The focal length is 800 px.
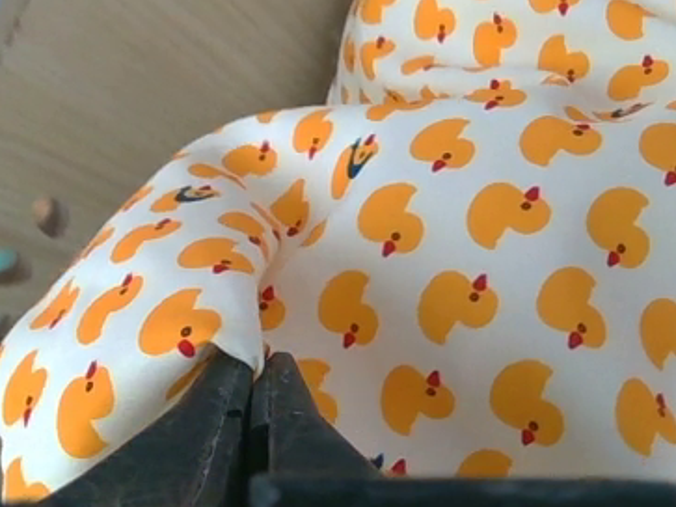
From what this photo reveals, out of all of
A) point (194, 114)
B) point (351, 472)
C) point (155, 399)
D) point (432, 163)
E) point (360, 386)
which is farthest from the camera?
point (194, 114)

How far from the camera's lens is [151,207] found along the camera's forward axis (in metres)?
0.185

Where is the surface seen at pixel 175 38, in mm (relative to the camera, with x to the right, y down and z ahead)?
(-57, -75, 277)

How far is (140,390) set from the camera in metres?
0.139

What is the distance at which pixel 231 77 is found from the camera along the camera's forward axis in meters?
0.308

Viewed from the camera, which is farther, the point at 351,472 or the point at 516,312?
the point at 516,312

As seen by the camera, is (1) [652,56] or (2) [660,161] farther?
(1) [652,56]

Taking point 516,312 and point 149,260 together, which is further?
point 516,312

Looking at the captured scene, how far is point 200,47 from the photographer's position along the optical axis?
289 mm

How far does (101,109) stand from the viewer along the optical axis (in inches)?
10.41

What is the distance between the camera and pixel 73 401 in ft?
0.474

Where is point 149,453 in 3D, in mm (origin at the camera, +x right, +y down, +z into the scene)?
(-22, 23, 90)

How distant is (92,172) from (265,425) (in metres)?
0.193

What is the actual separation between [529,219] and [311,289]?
0.057m

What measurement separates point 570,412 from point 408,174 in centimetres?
7.1

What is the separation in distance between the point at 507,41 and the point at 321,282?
0.116 metres

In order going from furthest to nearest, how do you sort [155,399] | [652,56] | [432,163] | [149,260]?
[652,56] > [432,163] > [149,260] > [155,399]

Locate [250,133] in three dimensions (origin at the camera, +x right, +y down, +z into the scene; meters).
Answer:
(-0.025, -0.034, 0.228)

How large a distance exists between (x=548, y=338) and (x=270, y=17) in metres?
0.180

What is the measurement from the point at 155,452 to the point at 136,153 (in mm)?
209

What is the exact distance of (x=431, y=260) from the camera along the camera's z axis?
199 millimetres

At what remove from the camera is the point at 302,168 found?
219 millimetres

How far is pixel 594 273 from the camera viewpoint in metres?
0.201
